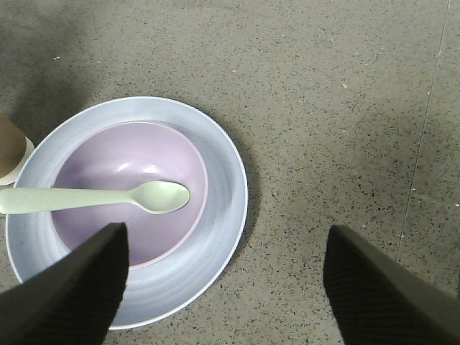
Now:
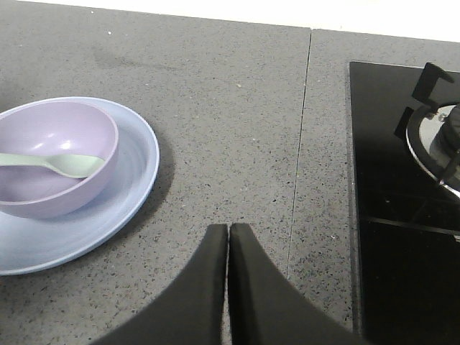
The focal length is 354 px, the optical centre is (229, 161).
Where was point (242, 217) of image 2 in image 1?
hidden
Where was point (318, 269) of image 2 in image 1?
out of view
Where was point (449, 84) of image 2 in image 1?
out of view
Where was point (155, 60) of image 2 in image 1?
[245, 34]
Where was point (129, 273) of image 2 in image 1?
[210, 336]
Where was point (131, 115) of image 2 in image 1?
[217, 133]
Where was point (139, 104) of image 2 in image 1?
[225, 103]
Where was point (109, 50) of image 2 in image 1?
[192, 11]
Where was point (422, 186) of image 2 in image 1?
out of view
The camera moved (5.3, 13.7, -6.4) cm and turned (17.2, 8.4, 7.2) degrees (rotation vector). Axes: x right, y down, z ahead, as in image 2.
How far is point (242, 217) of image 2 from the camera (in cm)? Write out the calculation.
Same point in image 1: hidden, so can't triangulate
Depth ≈ 34.8 cm
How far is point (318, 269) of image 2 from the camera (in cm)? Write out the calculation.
Same point in image 1: out of view, so can't triangulate
Depth ≈ 31.0 cm
